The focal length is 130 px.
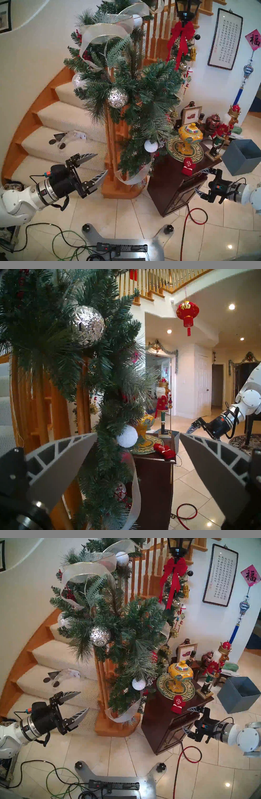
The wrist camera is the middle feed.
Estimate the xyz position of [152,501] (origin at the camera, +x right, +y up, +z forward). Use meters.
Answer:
(0.107, -0.518, 0.583)

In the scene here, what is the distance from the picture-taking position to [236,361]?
409.7 centimetres

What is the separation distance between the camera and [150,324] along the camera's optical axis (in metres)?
2.632

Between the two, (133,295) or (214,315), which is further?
(214,315)

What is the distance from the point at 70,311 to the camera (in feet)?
0.663

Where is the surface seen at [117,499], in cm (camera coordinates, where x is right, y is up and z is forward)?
(-4.9, -34.9, 40.7)

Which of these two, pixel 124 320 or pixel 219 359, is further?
pixel 219 359

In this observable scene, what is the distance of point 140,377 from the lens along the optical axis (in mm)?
324

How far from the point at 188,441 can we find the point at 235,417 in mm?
472

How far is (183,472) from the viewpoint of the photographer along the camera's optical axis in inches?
54.33

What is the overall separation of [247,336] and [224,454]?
16.644 ft

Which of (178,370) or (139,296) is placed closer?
(139,296)

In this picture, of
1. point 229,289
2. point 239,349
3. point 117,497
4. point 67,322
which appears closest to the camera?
point 67,322

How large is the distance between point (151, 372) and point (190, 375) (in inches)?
148.43

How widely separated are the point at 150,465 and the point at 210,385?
14.469 feet

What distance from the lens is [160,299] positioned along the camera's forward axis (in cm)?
222.5

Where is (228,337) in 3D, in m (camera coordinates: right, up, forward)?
(3.128, 1.977, 3.488)

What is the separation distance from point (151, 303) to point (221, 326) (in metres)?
2.151

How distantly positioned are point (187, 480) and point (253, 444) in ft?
5.195

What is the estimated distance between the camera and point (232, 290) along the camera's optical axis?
5.156ft

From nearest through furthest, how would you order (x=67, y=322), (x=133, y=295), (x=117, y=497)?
(x=67, y=322) < (x=133, y=295) < (x=117, y=497)

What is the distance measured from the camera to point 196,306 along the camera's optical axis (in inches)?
73.23

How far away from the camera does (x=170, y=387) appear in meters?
4.250
